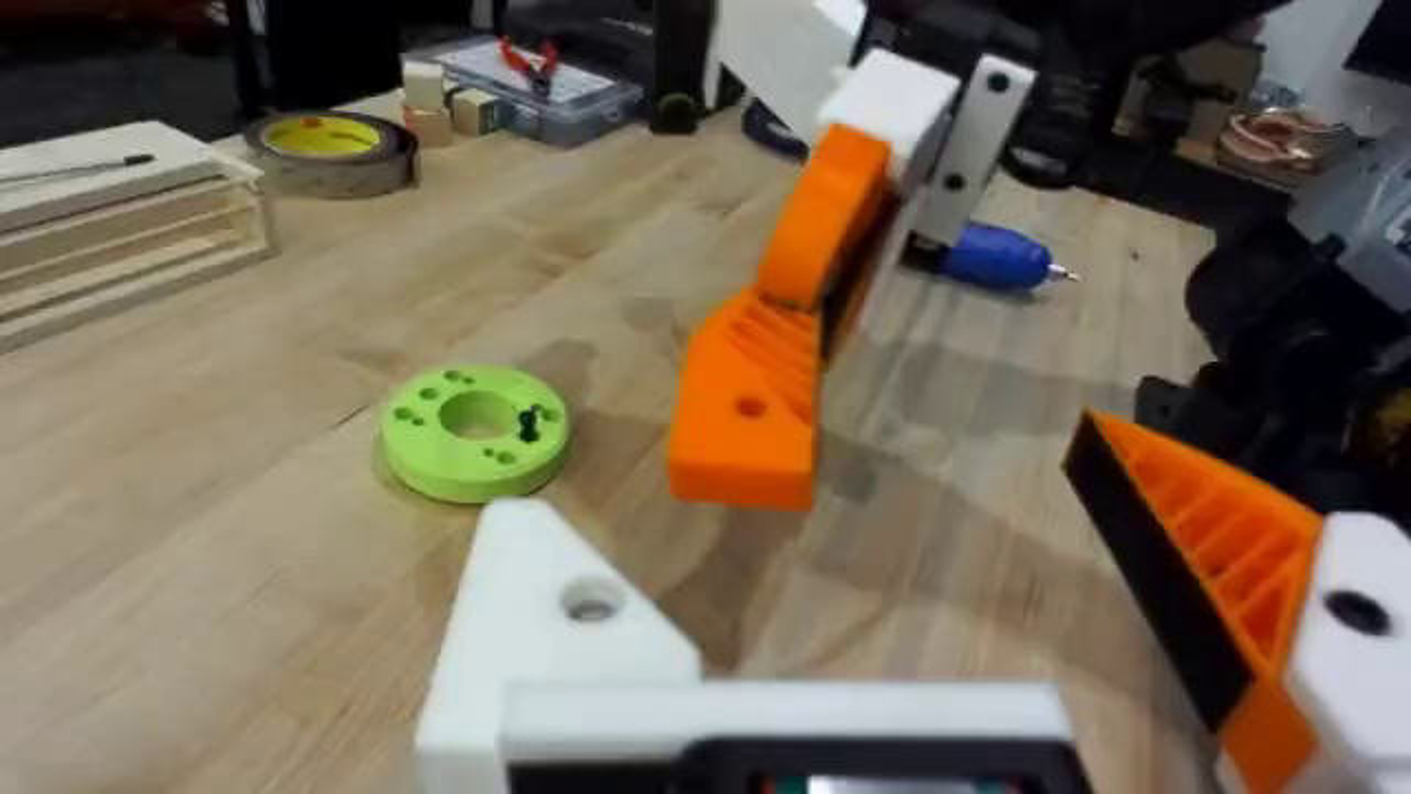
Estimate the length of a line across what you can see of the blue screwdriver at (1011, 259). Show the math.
Physical size ~ 4.3 cm
Opposite edges: (1001, 289), (1020, 234)
Apparent size = sqrt((1020 - 1001)**2 + (289 - 234)**2) = 58 px
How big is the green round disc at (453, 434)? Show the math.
Physical size ~ 8.5 cm
Opposite edges: (382, 434), (567, 434)
Apparent size = 567 - 382 = 185 px
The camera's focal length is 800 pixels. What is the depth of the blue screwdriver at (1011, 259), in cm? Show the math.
Depth = focal length * physical size / apparent size = 800 * 4.3 / 58 = 59.3 cm
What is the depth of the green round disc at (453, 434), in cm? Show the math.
Depth = focal length * physical size / apparent size = 800 * 8.5 / 185 = 36.8 cm
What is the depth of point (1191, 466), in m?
0.14
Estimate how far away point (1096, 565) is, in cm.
40.9
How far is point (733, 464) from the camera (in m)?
0.21
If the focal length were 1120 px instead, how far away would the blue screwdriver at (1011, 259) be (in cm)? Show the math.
Depth = focal length * physical size / apparent size = 1120 * 4.3 / 58 = 83.0 cm
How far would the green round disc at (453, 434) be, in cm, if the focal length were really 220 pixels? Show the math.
Depth = focal length * physical size / apparent size = 220 * 8.5 / 185 = 10.1 cm
